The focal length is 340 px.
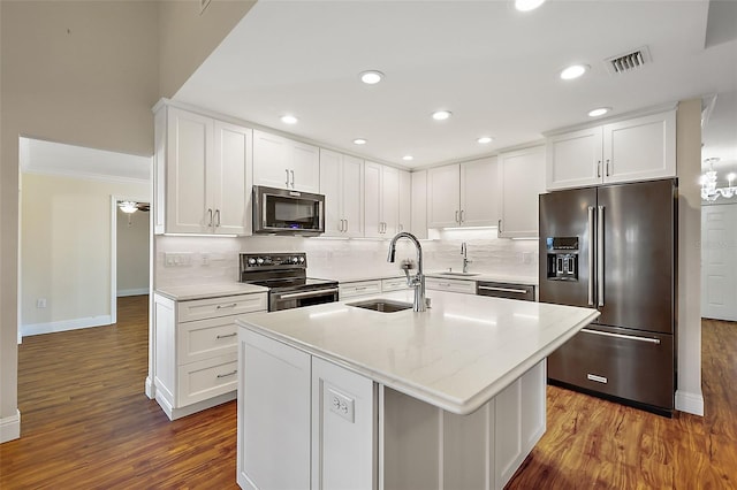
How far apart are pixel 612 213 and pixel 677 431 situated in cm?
162

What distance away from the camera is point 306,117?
9.75 feet

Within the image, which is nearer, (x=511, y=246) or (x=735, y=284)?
(x=511, y=246)

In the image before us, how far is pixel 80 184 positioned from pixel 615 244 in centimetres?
686

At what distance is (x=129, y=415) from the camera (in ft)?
8.41

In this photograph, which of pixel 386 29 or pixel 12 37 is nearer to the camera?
pixel 386 29

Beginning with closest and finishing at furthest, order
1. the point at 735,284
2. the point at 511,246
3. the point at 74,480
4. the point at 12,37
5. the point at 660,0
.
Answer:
the point at 660,0
the point at 74,480
the point at 12,37
the point at 511,246
the point at 735,284

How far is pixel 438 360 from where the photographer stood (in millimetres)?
1067

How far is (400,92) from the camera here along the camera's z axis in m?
2.45

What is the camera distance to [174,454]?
209cm

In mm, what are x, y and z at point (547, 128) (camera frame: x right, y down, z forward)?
(1655, -1080, 3162)

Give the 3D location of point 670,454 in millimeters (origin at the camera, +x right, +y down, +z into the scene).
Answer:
(1855, 1290, 2100)

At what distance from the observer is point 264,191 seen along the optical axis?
3.19 m

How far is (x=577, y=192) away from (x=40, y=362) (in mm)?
5620

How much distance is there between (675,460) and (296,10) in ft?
10.6

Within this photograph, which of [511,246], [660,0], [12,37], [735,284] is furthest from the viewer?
[735,284]

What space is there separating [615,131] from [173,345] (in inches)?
155

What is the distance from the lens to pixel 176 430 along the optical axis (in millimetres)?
2363

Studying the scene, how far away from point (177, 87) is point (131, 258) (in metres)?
7.63

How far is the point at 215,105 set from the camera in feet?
8.98

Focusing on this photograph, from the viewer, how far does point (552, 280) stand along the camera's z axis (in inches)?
122

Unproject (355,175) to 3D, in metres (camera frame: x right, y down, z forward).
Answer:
(-0.16, -0.84, 4.14)

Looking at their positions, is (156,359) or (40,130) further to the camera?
(156,359)
